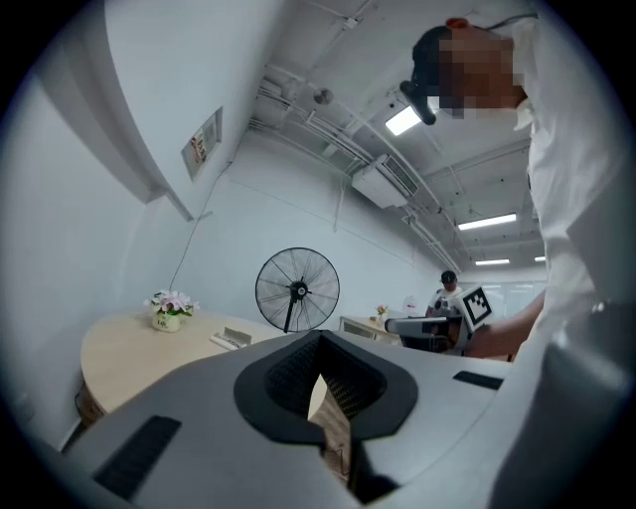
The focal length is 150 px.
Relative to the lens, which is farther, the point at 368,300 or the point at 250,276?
the point at 368,300

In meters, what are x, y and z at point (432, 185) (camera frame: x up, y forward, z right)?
(1.473, 2.602, 2.463)

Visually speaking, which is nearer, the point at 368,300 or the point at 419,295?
the point at 368,300

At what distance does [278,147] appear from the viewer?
6.595 feet

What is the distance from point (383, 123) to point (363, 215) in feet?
5.218

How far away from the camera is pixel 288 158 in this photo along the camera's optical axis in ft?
6.843

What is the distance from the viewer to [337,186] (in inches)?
98.51

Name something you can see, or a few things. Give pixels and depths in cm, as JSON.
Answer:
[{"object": "small pale case", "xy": [232, 337], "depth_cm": 62.8}, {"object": "big floor fan", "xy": [298, 289], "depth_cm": 139.1}]

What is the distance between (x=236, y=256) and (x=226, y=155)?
1.293 metres

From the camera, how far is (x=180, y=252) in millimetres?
1324

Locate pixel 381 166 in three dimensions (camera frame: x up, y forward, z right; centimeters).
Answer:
(131.4, 197.4, 94.6)

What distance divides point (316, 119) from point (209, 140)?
139.6 centimetres

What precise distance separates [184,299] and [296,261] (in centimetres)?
98.2

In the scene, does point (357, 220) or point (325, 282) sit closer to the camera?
point (325, 282)

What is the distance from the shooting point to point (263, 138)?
74.75 inches

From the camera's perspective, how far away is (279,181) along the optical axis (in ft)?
6.599

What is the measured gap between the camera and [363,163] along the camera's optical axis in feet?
7.309

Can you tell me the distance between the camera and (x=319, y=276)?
1.462 metres
